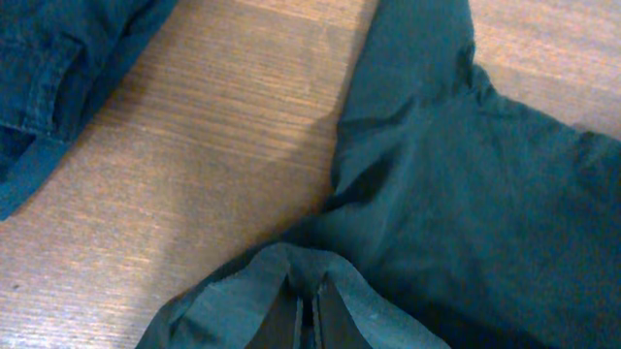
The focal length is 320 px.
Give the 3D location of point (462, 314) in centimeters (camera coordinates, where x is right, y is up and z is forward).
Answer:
(9.8, -9.0, 20.2)

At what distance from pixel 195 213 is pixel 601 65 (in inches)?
12.68

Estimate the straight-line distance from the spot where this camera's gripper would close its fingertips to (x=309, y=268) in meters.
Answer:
0.066

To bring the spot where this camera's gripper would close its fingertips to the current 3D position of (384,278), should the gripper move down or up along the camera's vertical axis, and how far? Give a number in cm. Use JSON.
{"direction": "down", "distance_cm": 3.2}

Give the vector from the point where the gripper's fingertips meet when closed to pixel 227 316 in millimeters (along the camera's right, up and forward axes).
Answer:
(-42, -39, 67)

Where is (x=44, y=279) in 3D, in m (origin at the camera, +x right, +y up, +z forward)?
(-0.154, -0.060, 0.180)

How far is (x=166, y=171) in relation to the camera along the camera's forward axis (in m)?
0.195

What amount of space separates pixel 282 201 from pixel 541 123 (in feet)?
0.631

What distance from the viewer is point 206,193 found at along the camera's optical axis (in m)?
0.197

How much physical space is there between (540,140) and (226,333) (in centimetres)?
24.1

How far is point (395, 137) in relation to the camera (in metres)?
0.198

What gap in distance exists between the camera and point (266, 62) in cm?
21.1

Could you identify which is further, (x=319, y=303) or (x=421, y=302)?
(x=421, y=302)

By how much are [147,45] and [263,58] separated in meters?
0.075

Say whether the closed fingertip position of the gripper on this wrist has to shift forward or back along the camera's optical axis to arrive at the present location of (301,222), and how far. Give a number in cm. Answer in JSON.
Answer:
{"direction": "forward", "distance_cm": 9.7}

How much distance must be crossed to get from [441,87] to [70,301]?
0.881 feet

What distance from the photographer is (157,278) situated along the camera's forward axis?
7.38 inches

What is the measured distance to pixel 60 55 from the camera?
153 millimetres

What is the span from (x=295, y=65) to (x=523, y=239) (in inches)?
7.72

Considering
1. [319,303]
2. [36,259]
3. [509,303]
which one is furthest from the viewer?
[509,303]

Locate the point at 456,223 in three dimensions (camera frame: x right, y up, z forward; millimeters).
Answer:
(96, -32, 209)

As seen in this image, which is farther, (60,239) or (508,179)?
(508,179)

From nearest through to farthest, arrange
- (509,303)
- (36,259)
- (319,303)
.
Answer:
1. (319,303)
2. (36,259)
3. (509,303)

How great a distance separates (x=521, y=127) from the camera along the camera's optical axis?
222 millimetres

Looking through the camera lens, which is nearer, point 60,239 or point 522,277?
point 60,239

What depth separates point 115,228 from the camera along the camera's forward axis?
188 millimetres

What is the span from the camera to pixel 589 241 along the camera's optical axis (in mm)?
218
